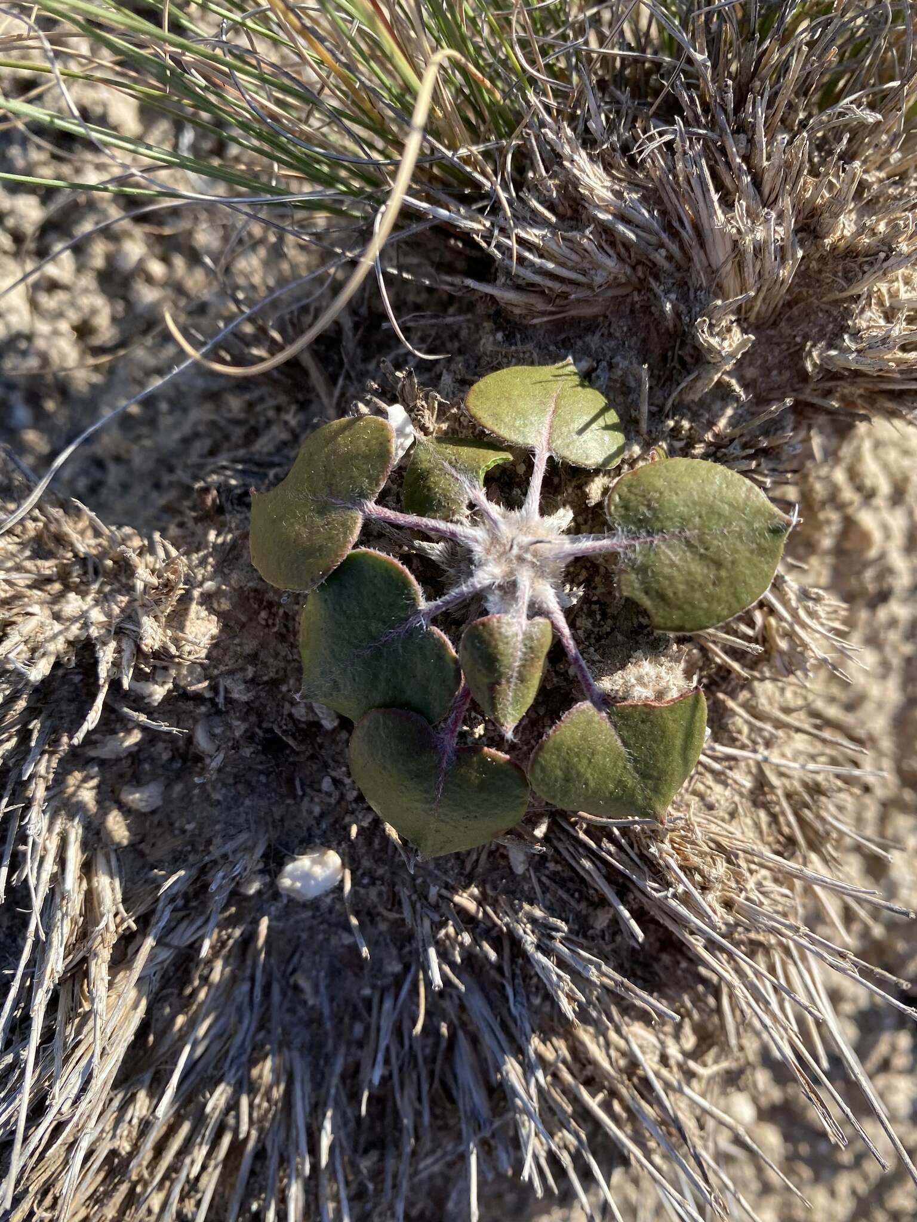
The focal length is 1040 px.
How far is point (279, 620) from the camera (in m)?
0.234
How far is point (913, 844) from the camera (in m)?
0.267
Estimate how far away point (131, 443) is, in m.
0.246
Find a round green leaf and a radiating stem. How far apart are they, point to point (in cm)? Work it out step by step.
Round green leaf: pixel (695, 542), depth ≈ 19.4 cm
Radiating stem: pixel (605, 544), depth ≈ 19.5 cm
Gap in the image plane ≈ 1.7 cm
Depth gap = 19.5 - 19.4 = 0.1 cm
Distance = √(gap in the image plane² + depth gap²) = √(1.7² + 0.1²) = 1.7 cm
